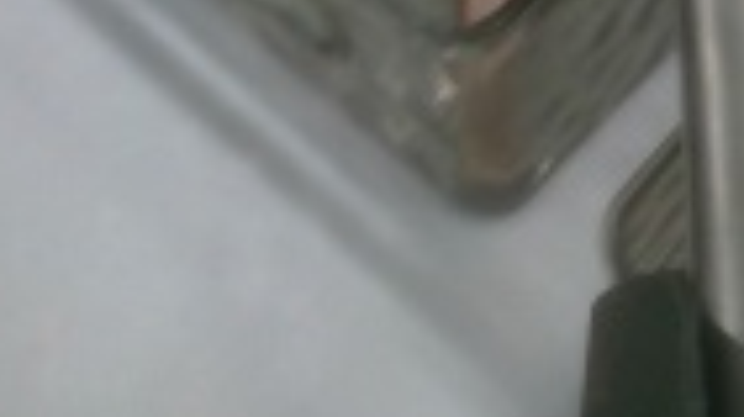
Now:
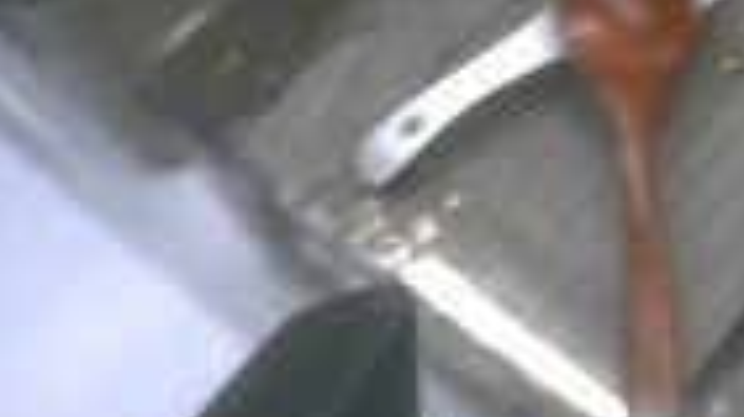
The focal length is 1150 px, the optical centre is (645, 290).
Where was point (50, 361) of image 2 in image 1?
out of view
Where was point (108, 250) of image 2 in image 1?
out of view
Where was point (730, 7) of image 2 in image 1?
out of view
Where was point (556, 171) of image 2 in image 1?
out of view
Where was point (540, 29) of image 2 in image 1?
out of view
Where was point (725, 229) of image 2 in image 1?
out of view
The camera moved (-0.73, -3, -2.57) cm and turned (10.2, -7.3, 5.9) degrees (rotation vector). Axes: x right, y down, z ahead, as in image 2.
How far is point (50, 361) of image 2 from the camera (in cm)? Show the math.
In image 1: out of view, so can't triangulate
Depth by eye: about 31.4 cm
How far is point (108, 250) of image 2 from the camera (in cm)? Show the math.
In image 1: out of view, so can't triangulate
Depth by eye: about 32.9 cm
